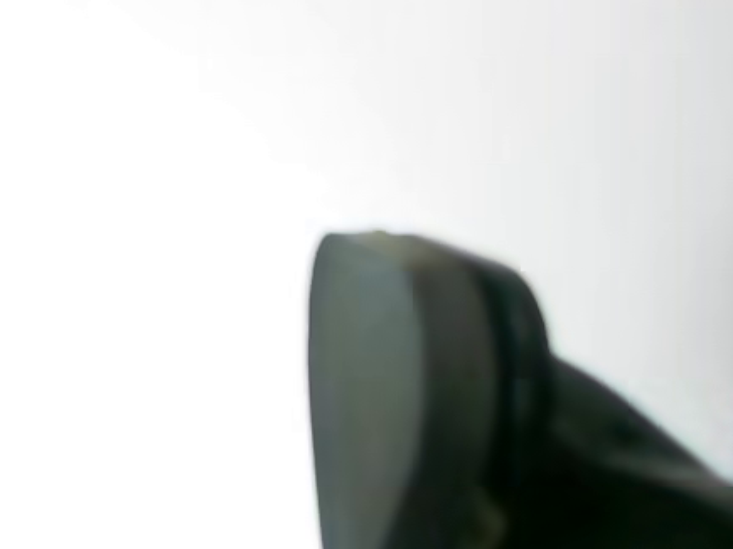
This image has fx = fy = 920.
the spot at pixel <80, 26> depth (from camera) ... 367 millimetres
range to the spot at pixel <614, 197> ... 272 millimetres
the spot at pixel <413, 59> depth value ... 304 millimetres
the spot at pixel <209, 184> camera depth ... 324 millimetres
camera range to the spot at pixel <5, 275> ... 349 millimetres
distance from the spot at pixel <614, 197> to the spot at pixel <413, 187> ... 55 millimetres
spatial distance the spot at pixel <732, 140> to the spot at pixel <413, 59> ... 91 millimetres
